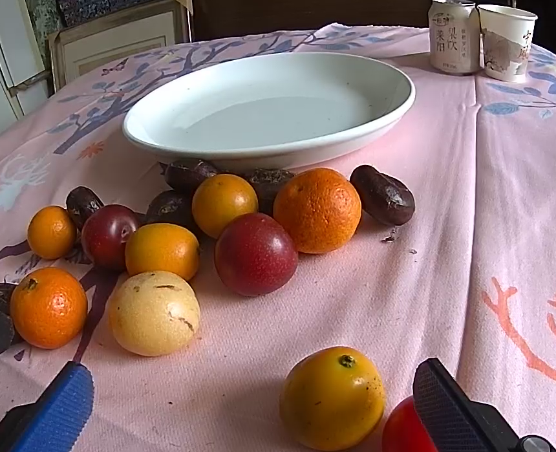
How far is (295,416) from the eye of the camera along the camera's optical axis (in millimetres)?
121

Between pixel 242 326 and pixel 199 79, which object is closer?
pixel 242 326

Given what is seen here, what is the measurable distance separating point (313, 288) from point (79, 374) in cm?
12.5

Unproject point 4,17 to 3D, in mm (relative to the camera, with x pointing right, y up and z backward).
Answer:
(-1042, 841, -1121)

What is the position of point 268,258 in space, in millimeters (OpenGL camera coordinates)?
(-4, -15, -181)

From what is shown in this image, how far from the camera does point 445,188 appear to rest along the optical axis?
245mm

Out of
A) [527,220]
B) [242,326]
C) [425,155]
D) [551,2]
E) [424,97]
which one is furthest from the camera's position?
[551,2]

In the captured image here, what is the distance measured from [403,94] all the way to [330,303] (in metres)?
0.21

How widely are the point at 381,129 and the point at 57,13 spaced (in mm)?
1750

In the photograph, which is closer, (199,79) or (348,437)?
(348,437)

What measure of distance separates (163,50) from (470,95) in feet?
1.91

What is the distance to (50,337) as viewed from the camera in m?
0.17

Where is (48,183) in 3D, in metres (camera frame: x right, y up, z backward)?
(-0.226, 0.045, -0.347)

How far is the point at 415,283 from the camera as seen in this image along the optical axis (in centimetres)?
18.6

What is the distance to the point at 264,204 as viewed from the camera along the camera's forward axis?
0.23 meters

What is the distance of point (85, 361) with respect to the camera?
17.6cm

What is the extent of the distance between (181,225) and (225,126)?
0.16 m

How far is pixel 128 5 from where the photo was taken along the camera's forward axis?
52.00 inches

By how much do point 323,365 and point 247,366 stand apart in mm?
53

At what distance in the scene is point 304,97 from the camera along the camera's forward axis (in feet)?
1.26

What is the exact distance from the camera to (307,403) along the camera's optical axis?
11.9cm

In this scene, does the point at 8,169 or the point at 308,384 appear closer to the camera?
the point at 308,384

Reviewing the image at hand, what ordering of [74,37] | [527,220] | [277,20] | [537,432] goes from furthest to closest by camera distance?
1. [74,37]
2. [277,20]
3. [527,220]
4. [537,432]
